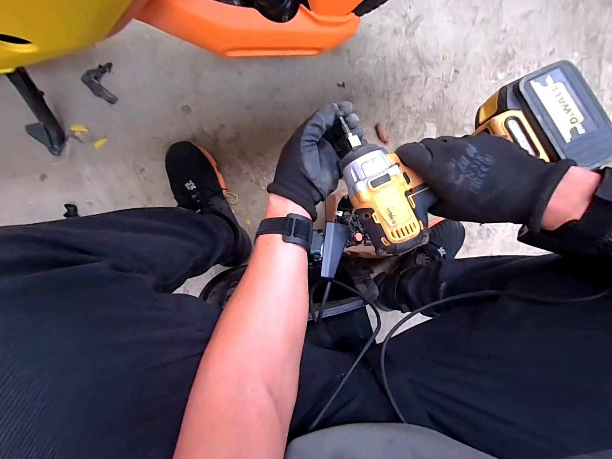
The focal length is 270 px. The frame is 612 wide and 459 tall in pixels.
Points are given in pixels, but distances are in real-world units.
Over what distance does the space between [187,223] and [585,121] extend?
474mm

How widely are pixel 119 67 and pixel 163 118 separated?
0.436 feet

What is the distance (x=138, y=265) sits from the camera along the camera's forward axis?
23.6 centimetres

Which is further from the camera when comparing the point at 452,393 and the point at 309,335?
the point at 309,335

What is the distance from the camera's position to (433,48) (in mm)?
646

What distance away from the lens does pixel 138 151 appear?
0.579 metres

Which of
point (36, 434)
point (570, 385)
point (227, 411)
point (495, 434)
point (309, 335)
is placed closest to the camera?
point (36, 434)

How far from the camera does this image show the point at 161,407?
19.2cm

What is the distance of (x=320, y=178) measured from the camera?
331 millimetres

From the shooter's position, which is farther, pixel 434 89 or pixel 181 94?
pixel 434 89

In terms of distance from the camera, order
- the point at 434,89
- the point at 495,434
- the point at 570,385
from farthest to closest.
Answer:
the point at 434,89
the point at 495,434
the point at 570,385

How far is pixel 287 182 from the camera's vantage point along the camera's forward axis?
0.318 metres

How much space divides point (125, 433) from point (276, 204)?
0.230 m

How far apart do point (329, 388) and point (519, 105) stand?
0.377 m

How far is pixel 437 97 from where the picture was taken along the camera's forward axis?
0.651 meters

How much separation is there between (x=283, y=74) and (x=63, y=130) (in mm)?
471

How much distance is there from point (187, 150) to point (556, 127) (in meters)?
0.555

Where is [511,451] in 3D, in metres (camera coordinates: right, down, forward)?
(0.202, 0.219, 0.264)

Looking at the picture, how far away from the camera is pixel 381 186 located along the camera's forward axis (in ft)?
0.925

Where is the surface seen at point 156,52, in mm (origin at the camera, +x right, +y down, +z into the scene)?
(-316, -374, 566)

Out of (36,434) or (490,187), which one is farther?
(490,187)

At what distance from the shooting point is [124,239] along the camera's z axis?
0.257 metres

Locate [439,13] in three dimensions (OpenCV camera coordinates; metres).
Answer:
(0.322, -0.523, 0.647)
